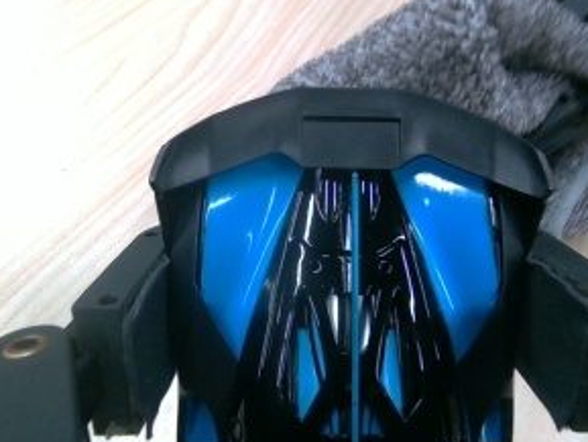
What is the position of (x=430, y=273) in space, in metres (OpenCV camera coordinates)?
(0.023, 0.009, 0.074)

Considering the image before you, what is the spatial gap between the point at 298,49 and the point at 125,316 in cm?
23.2

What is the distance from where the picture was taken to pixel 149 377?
2.86 inches

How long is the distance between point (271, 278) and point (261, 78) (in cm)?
19.1

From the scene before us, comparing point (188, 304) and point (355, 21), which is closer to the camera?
point (188, 304)

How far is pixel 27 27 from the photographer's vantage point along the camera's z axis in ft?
0.804

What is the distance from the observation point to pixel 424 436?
0.076 m

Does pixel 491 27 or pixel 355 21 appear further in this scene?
pixel 355 21

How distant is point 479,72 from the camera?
13.5cm

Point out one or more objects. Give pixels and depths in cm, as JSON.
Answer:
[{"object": "glossy blue-and-black toy car", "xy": [353, 282], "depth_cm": 7.5}]

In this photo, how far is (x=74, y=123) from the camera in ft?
0.684

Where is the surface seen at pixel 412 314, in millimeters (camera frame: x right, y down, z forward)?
(20, 16, 75)

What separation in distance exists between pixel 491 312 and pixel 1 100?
233 millimetres

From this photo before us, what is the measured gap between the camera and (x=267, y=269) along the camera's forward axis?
0.249 ft

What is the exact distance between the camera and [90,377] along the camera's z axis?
2.52 inches

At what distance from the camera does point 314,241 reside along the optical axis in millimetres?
75

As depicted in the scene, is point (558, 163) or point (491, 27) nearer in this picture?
point (491, 27)

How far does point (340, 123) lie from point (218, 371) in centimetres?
4.8
